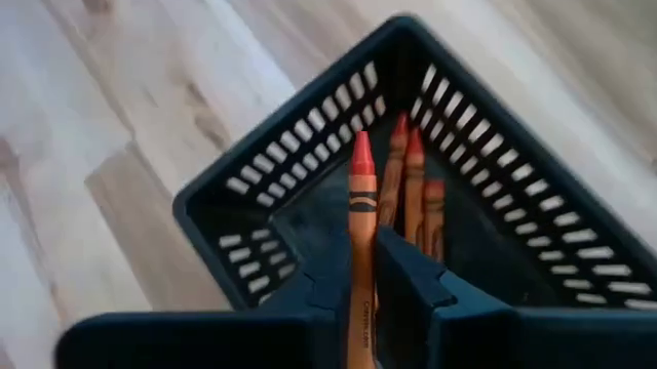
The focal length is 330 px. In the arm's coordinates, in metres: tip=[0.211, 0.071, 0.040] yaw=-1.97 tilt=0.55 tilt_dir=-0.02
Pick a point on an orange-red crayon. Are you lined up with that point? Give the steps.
Orange-red crayon: pixel (361, 175)
Where the gripper would land: (381, 238)
Gap right in the image ≈ 0.000 m
Gap up in the image ≈ 0.022 m
Image right, in the arm's axes = (cos(yaw), sin(yaw)) = (cos(-1.97), sin(-1.97)) = (-0.389, -0.921)
Image up, in the arm's axes = (-sin(yaw), cos(yaw)) = (0.921, -0.389)
Move = gap right × image right + gap up × image up = 0.000 × (-0.389, -0.921) + 0.022 × (0.921, -0.389) = (0.020, -0.009) m
Goal = tip + move = (0.211, 0.071) + (0.020, -0.009) = (0.231, 0.062) m
Distance to move = √(0.020² + (-0.009)²) = 0.022 m
Lined up (within 0.02 m)? 0.022 ≥ 0.02, so no
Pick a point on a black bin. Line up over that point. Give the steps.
Black bin: pixel (541, 247)
Where the gripper would land: (381, 238)
Gap right in the image ≈ 0.067 m
Gap up in the image ≈ -0.003 m
Image right, in the arm's axes = (cos(yaw), sin(yaw)) = (cos(-1.97), sin(-1.97)) = (-0.389, -0.921)
Image up, in the arm's axes = (-sin(yaw), cos(yaw)) = (0.921, -0.389)
Move = gap right × image right + gap up × image up = 0.067 × (-0.389, -0.921) + (-0.003) × (0.921, -0.389) = (-0.029, -0.061) m
Goal = tip + move = (0.211, 0.071) + (-0.029, -0.061) = (0.182, 0.010) m
Distance to move = √((-0.029)² + (-0.061)²) = 0.068 m
Already lined up (within 0.02 m)? 0.068 ≥ 0.02, so no
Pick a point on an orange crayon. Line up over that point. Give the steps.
Orange crayon: pixel (434, 186)
Where the gripper would land: (381, 238)
Gap right in the image ≈ 0.025 m
Gap up in the image ≈ 0.025 m
Image right, in the arm's axes = (cos(yaw), sin(yaw)) = (cos(-1.97), sin(-1.97)) = (-0.389, -0.921)
Image up, in the arm's axes = (-sin(yaw), cos(yaw)) = (0.921, -0.389)
Move = gap right × image right + gap up × image up = 0.025 × (-0.389, -0.921) + 0.025 × (0.921, -0.389) = (0.013, -0.033) m
Goal = tip + move = (0.211, 0.071) + (0.013, -0.033) = (0.224, 0.038) m
Distance to move = √(0.013² + (-0.033)²) = 0.035 m
Already lined up (within 0.02 m)? 0.035 ≥ 0.02, so no
